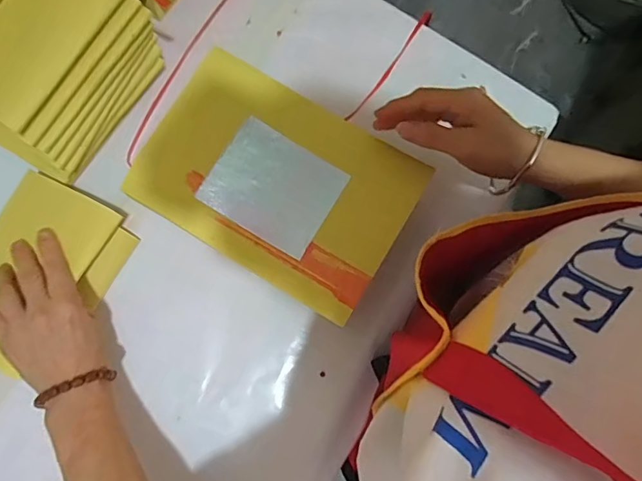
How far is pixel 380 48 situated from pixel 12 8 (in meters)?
0.376

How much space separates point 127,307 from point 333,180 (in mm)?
245

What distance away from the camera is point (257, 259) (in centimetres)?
40.7

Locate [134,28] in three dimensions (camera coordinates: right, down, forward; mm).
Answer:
(-172, -195, 417)

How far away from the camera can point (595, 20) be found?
1.624m

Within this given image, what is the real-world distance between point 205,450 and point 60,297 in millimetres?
192

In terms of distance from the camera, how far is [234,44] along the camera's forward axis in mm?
527

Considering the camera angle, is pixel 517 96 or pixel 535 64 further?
pixel 535 64

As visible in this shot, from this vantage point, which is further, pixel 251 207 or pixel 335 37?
pixel 335 37

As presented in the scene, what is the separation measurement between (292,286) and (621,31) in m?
1.688

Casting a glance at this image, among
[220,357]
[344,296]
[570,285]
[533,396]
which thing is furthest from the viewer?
[220,357]

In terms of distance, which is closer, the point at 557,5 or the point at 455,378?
the point at 455,378

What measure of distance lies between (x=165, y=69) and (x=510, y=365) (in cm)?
44.5

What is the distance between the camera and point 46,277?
0.368 metres

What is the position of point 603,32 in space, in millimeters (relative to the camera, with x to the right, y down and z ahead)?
(915, -679, 1615)

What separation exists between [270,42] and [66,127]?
0.243 meters

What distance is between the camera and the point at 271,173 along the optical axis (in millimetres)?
416

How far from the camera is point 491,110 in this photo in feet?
1.246

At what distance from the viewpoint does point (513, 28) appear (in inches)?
63.26

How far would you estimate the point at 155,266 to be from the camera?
0.481m

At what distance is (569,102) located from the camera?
1.581 m

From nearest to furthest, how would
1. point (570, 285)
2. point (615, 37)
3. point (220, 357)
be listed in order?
point (570, 285) < point (220, 357) < point (615, 37)

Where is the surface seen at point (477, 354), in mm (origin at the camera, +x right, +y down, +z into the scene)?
(72, 53, 227)
